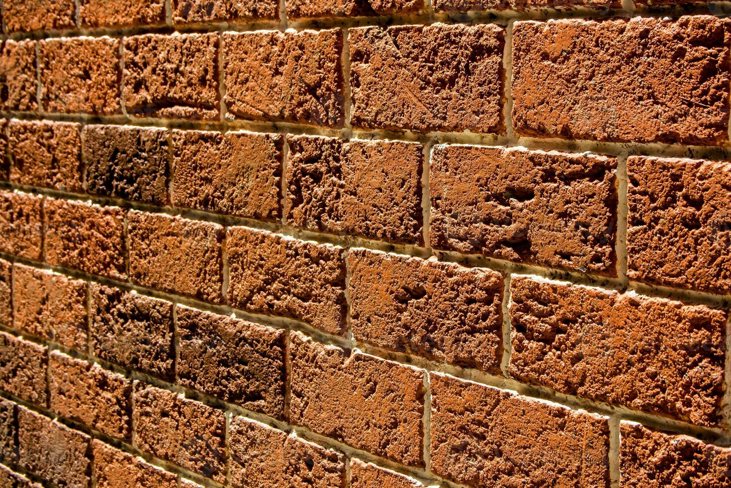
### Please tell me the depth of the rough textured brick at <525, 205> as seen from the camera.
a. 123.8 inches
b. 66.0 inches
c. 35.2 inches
c. 35.2 inches

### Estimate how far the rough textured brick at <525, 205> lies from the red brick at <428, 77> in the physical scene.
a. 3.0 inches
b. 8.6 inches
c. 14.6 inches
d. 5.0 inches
d. 5.0 inches

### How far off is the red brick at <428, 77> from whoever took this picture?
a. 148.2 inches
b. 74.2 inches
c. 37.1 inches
c. 37.1 inches

